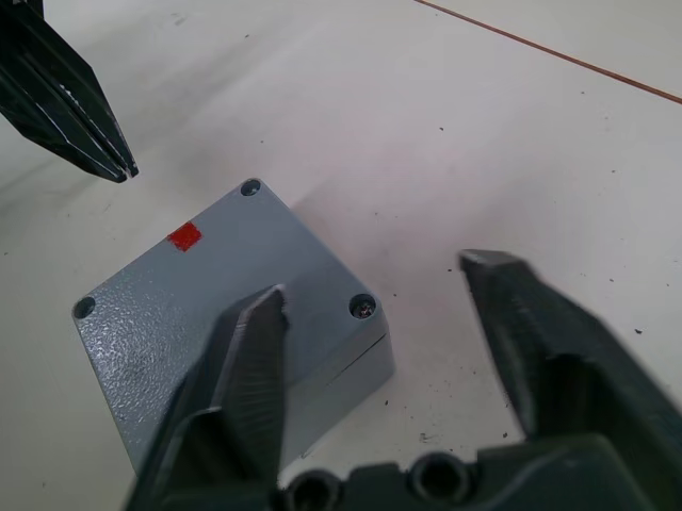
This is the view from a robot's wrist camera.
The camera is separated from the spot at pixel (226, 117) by 9.0 inches.
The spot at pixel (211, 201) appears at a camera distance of 7.8 inches.
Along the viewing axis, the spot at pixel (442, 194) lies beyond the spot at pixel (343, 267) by 2.9 inches.
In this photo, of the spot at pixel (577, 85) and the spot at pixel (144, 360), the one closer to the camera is the spot at pixel (144, 360).
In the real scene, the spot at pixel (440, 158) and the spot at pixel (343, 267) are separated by 4.3 inches, point to point.
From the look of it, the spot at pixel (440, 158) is 7.8 inches from the camera.
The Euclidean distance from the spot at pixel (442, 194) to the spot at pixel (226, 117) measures 5.0 inches.
